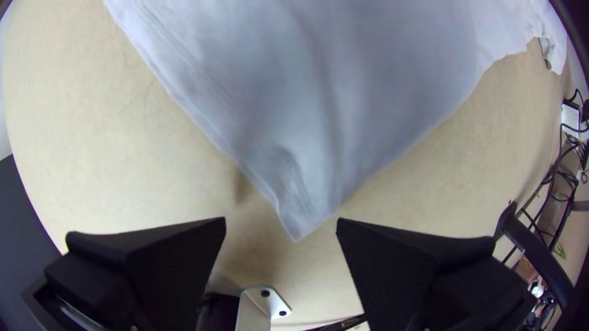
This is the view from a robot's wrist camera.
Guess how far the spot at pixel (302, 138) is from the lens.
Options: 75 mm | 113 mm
113 mm
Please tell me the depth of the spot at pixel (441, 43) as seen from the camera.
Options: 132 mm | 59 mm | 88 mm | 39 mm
88 mm
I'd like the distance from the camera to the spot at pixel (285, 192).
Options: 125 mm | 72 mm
125 mm
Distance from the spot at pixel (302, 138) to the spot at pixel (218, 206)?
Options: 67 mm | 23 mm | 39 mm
67 mm
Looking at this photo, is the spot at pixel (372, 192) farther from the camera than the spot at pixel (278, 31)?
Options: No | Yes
Yes
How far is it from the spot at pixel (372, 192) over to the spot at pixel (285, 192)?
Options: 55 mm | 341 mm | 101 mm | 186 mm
55 mm
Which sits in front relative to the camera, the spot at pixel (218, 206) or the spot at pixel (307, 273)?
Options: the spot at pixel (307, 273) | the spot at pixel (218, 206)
the spot at pixel (218, 206)
